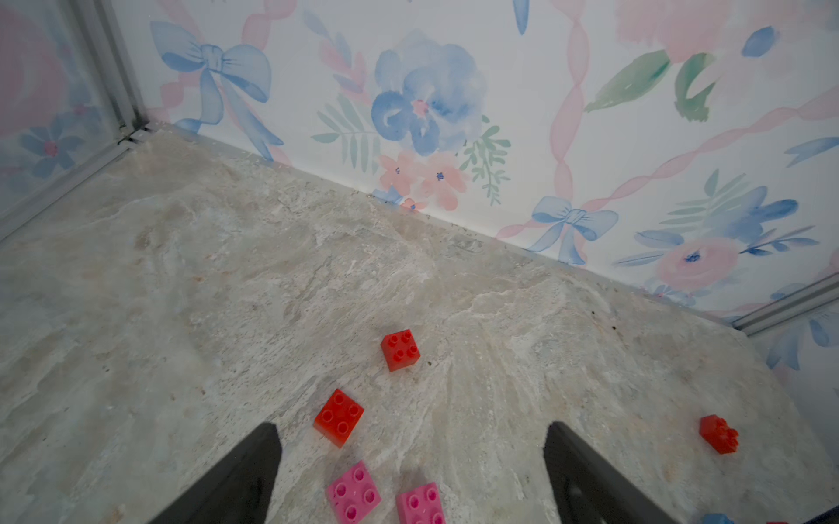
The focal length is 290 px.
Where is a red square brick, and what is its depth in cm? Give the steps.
Position in the image: (338, 417)
Opposite edges: (323, 407), (353, 428)
Span in pixels = √((353 − 323)² + (428 − 407)²) = 37 px
True span ≈ 3.1 cm
Depth = focal length × true span ÷ span in pixels = 290 × 3.1 ÷ 37 = 24.3 cm
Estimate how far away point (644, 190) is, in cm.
45.2
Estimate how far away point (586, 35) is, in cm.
32.9
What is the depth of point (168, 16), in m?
0.348
